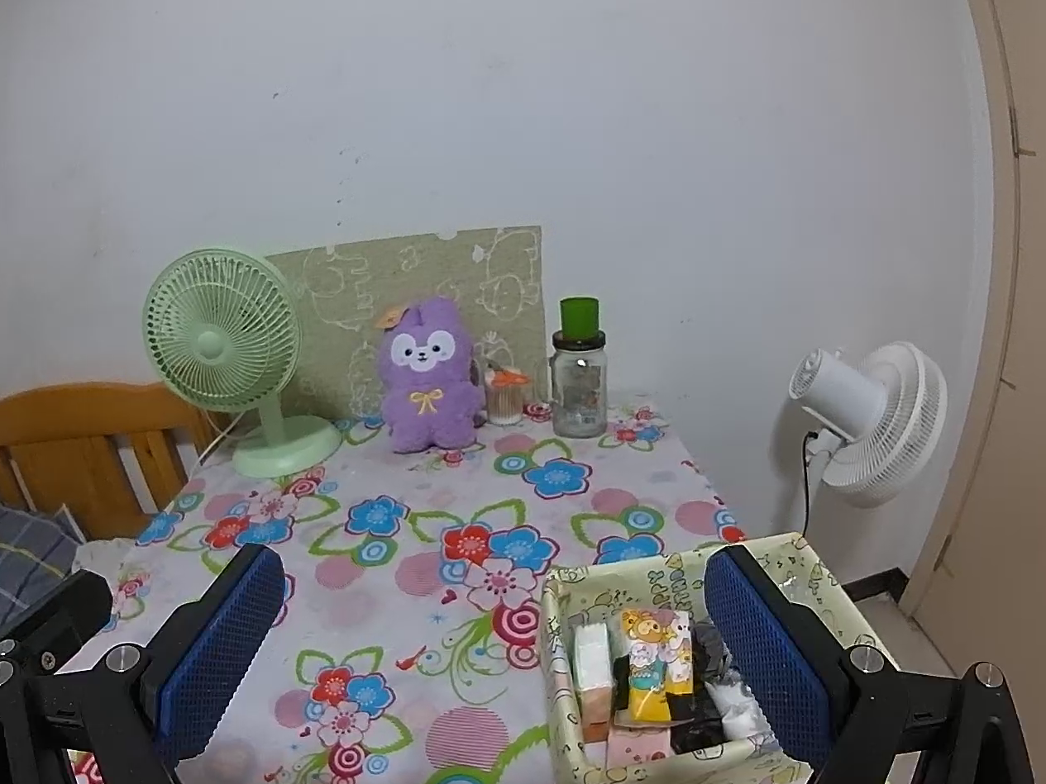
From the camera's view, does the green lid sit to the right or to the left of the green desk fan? Right.
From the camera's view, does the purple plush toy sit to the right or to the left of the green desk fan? Right.
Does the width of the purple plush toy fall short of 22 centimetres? Yep.
